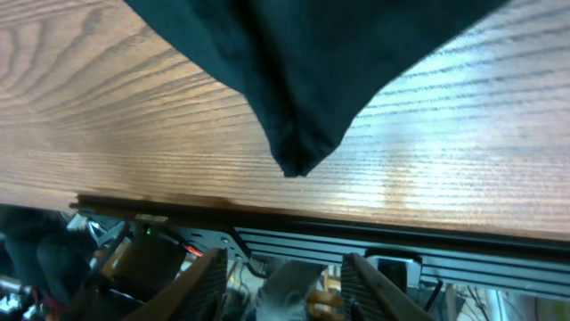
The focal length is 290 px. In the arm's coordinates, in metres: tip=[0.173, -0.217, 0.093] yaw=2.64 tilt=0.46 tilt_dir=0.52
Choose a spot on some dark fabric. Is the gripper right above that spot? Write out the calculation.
Dark fabric: pixel (307, 53)
Going straight down, the gripper lands at: (331, 91)
Offset right in the picture ~ -0.015 m
Offset up in the picture ~ 0.019 m
Picture right, in the arm's axes = (cos(yaw), sin(yaw)) = (cos(2.64), sin(2.64)) = (-0.877, 0.481)
Picture up, in the arm's axes = (-sin(yaw), cos(yaw)) = (-0.481, -0.877)
Move = offset right * picture right + offset up * picture up = -0.015 * (-0.877, 0.481) + 0.019 * (-0.481, -0.877) = (0.004, -0.024) m
Target = tip + move = (0.173, -0.217) + (0.004, -0.024) = (0.177, -0.241) m
Length of the move = sqrt(0.004**2 + (-0.024)**2) = 0.024 m
Lined up (within 0.02 m)? 0.024 >= 0.02, so no
